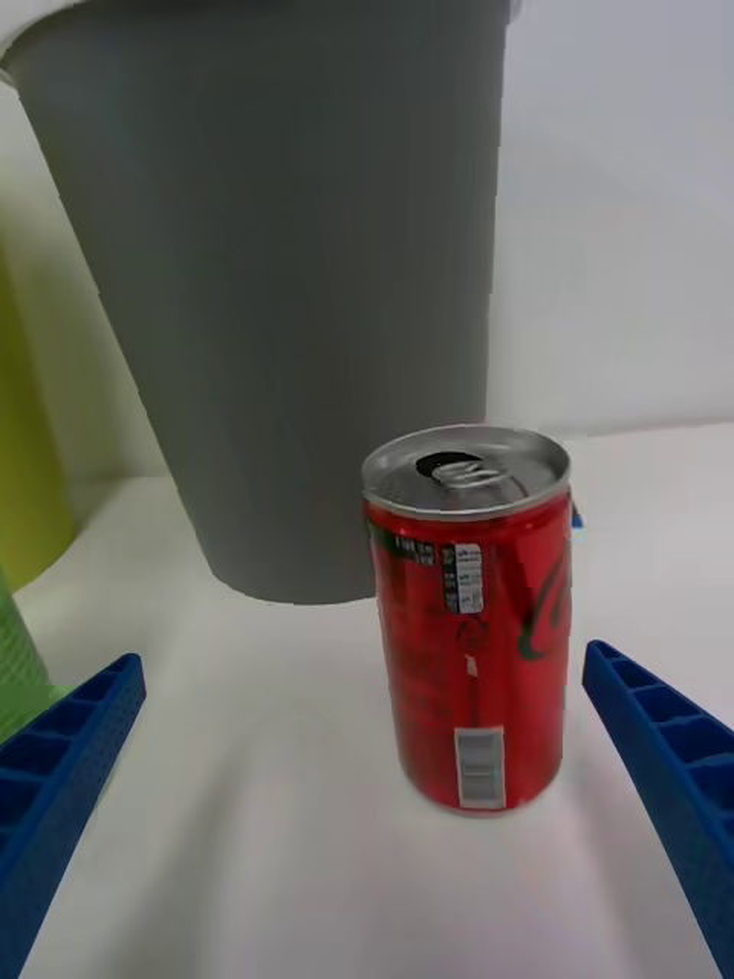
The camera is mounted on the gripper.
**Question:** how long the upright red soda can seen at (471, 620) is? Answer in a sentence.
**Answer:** End to end, the upright red soda can seen at (471, 620) spans about 0.113 meters.

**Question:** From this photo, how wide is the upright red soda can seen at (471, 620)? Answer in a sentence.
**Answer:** Side to side, the width of the upright red soda can seen at (471, 620) is about 0.050 meters.

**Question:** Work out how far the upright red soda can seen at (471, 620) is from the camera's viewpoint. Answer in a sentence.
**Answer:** Measured from the camera, the upright red soda can seen at (471, 620) is 0.142 meters away.

